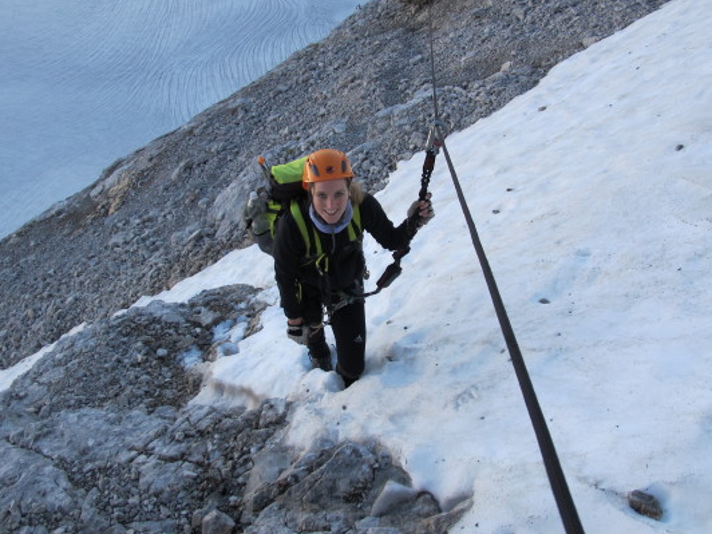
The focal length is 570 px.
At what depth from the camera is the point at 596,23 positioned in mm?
10616

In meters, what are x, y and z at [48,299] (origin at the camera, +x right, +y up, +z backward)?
(-6.74, -0.71, -12.36)

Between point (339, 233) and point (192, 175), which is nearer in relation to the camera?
point (339, 233)

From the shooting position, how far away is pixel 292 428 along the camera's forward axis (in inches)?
165

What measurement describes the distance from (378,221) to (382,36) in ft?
42.4

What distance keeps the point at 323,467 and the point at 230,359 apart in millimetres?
2569

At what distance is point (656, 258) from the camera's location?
14.0 feet

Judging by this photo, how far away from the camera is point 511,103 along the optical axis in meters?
9.46

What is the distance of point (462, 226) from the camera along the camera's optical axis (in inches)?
256

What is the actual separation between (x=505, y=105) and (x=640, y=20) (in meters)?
2.64

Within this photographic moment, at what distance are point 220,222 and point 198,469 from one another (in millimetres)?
7785

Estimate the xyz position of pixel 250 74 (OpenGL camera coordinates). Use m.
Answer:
(-4.61, 8.44, -25.06)

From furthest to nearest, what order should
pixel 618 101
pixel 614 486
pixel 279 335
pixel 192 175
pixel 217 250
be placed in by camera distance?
pixel 192 175, pixel 217 250, pixel 618 101, pixel 279 335, pixel 614 486

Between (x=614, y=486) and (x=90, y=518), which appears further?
(x=90, y=518)

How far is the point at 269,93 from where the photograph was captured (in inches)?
612

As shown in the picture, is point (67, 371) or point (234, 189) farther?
point (234, 189)

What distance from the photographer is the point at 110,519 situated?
384 cm

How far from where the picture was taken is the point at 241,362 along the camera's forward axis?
18.5ft

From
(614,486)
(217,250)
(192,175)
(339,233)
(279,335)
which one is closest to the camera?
(614,486)

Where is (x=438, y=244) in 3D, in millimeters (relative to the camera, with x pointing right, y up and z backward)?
(921, 253, -6361)

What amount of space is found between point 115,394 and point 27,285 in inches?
367

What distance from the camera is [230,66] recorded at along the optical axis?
1020 inches

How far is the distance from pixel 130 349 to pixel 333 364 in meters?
2.81
